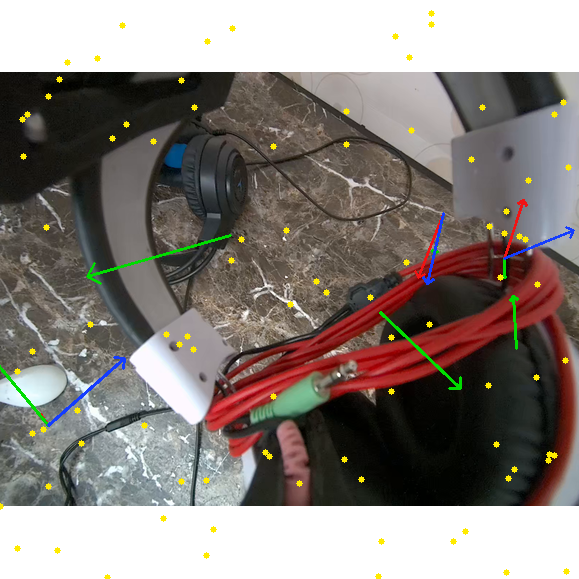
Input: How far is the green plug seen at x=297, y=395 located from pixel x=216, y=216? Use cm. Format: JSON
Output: {"estimate_cm": 26.6}
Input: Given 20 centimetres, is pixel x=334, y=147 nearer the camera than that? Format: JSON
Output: {"estimate": false}
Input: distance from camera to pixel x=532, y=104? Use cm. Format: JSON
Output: {"estimate_cm": 6.1}
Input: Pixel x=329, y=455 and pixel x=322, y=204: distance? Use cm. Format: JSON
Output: {"estimate_cm": 36.5}
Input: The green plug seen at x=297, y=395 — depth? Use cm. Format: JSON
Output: {"estimate_cm": 8.7}
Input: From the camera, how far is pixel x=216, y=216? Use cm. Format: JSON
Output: {"estimate_cm": 30.6}
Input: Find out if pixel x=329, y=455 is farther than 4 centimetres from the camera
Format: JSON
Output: {"estimate": true}
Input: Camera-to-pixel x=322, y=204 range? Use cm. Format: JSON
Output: {"estimate_cm": 38.9}
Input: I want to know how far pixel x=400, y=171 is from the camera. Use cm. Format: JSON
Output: {"estimate_cm": 41.3}
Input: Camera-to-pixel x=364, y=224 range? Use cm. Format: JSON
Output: {"estimate_cm": 38.5}
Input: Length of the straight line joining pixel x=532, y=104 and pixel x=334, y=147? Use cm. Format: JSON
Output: {"estimate_cm": 40.0}
